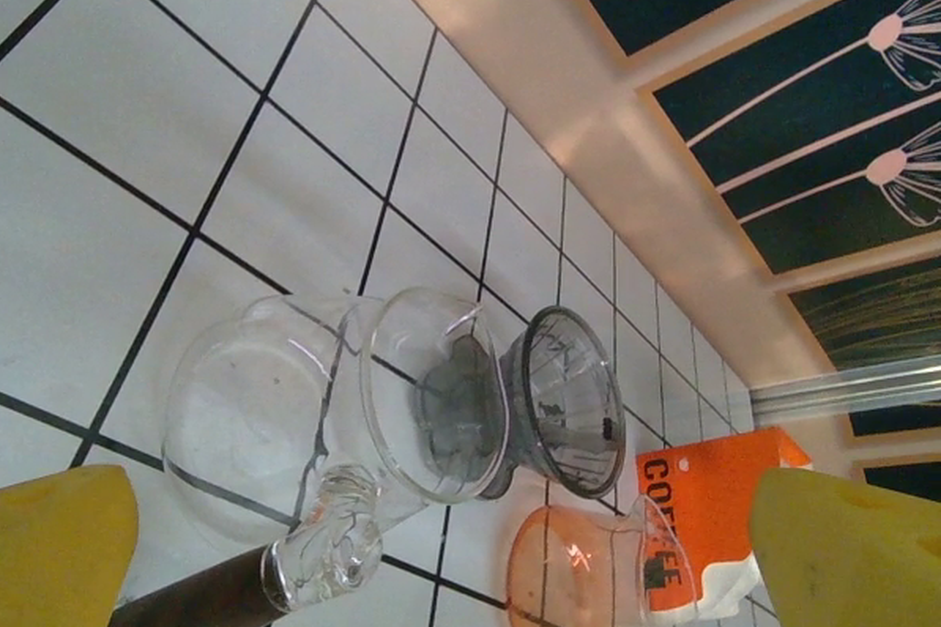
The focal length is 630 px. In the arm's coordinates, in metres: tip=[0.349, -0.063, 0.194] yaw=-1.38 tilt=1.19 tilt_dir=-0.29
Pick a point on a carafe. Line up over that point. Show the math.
Carafe: pixel (297, 410)
Where the gripper would land: (5, 556)
Error right in the image ≈ 0.105 m
Error up in the image ≈ 0.071 m
Image right, in the arm's axes = (cos(yaw), sin(yaw)) = (cos(-1.38), sin(-1.38)) = (0.190, -0.982)
Image up, in the arm's axes = (-sin(yaw), cos(yaw)) = (0.982, 0.190)
Move = error right × image right + error up × image up = 0.105 × (0.190, -0.982) + 0.071 × (0.982, 0.190) = (0.090, -0.090) m
New position = tip + move = (0.349, -0.063) + (0.090, -0.090) = (0.439, -0.153) m
Distance to move = √(0.090² + (-0.090)²) = 0.127 m
Lined up before moving (within 0.02 m)? 0.127 ≥ 0.02, so no
